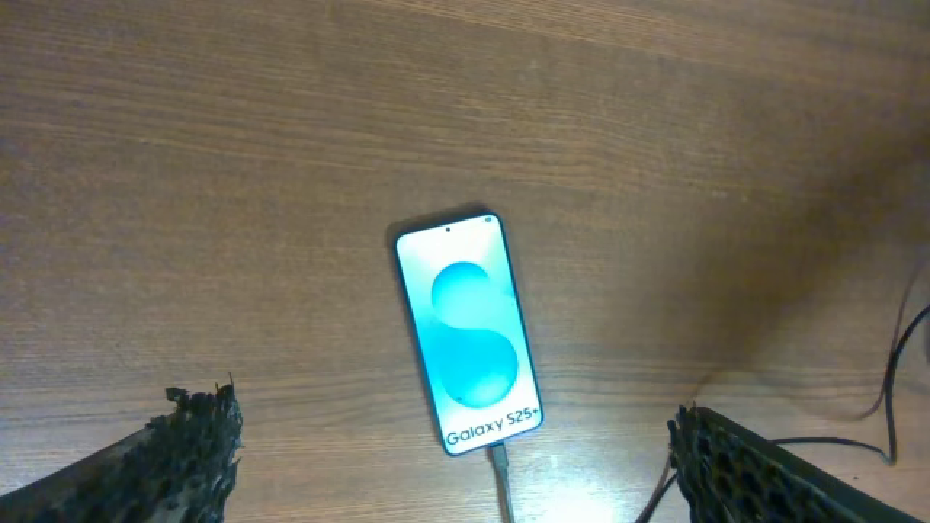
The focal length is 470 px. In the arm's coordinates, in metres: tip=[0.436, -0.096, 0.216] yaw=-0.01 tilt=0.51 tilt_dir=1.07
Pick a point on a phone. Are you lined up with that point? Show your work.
Phone: at (454, 260)
Spot straight below the gripper: (377, 308)
Offset right in the image: about 0.050 m
Offset up in the image: about 0.031 m
Image right, in the arm's axes = (cos(yaw), sin(yaw)) = (cos(-0.01), sin(-0.01)) = (1.000, -0.010)
Image up, in the arm's axes = (-sin(yaw), cos(yaw)) = (0.010, 1.000)
Move = offset right * image right + offset up * image up = 0.050 * (1.000, -0.010) + 0.031 * (0.010, 1.000) = (0.050, 0.030) m
Goal = tip + move = (0.436, -0.096) + (0.050, 0.030) = (0.486, -0.066) m
Distance to move = sqrt(0.050^2 + 0.030^2) = 0.058 m
Lined up (within 0.02 m)? 0.058 >= 0.02, so no
